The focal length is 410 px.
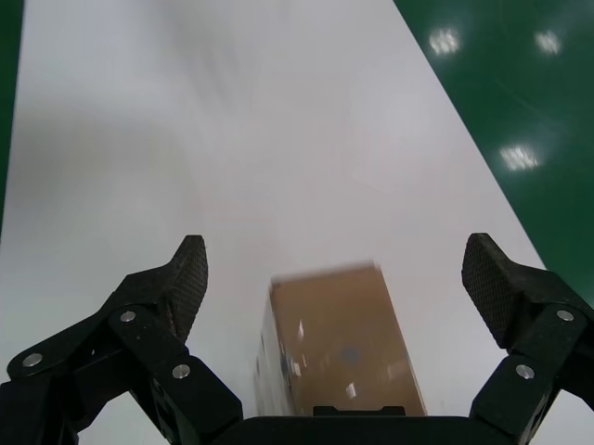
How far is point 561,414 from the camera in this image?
14.45 inches

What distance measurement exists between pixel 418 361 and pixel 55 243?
38.5 cm

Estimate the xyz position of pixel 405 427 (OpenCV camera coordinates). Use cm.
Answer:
(1.8, 3.5, 6.7)

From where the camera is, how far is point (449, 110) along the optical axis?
1.771 feet

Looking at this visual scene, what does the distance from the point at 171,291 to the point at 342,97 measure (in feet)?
1.551

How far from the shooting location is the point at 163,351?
0.088 meters

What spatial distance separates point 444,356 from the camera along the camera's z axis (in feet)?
1.272

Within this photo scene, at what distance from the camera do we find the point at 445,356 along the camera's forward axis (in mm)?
388

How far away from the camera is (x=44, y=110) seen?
0.503 metres

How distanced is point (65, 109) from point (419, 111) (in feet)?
1.474

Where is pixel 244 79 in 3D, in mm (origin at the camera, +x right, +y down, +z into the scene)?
(-70, -192, 545)

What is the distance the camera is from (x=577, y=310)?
0.326ft

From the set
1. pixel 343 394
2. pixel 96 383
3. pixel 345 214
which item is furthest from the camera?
pixel 345 214

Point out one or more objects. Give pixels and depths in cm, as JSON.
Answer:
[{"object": "box", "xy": [338, 343], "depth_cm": 15.2}]

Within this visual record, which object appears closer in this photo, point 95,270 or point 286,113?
point 95,270

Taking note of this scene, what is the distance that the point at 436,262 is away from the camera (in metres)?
0.433

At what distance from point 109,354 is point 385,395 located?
9.5cm

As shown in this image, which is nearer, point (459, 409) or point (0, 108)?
point (459, 409)
